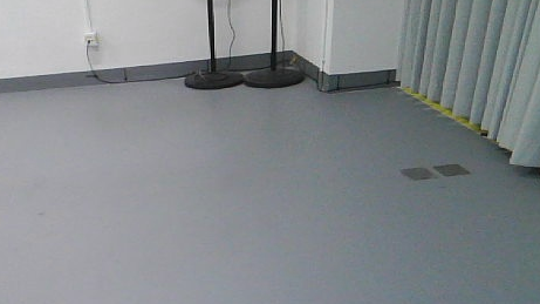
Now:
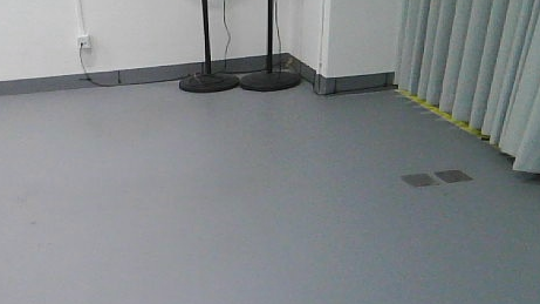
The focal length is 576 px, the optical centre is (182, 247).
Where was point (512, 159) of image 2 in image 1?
[509, 153]
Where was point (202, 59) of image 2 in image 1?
[206, 56]
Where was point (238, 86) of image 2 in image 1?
[242, 83]
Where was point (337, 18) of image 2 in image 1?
[340, 16]
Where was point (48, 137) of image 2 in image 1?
[55, 133]
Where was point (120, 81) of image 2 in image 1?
[126, 78]
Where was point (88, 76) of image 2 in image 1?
[95, 74]
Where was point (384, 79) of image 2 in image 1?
[386, 76]
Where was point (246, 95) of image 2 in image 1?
[250, 92]
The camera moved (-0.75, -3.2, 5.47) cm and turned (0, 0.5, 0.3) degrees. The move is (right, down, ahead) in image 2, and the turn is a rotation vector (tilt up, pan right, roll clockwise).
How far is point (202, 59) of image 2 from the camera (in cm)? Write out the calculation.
Match in image 1: (206, 56)
Lens distortion: small
Corrected for the turn = (206, 56) rotated by (0, -0.5, -0.3) degrees = (200, 56)
Parallax in y = 56 − 59 = -3 px, too small to triangulate
Estimated depth ≈ 386.5 cm
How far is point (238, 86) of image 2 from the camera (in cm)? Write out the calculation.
Match in image 1: (242, 83)
Lens distortion: small
Corrected for the turn = (242, 83) rotated by (0, -0.5, -0.3) degrees = (236, 83)
Parallax in y = 83 − 86 = -3 px, too small to triangulate
Estimated depth ≈ 364.2 cm
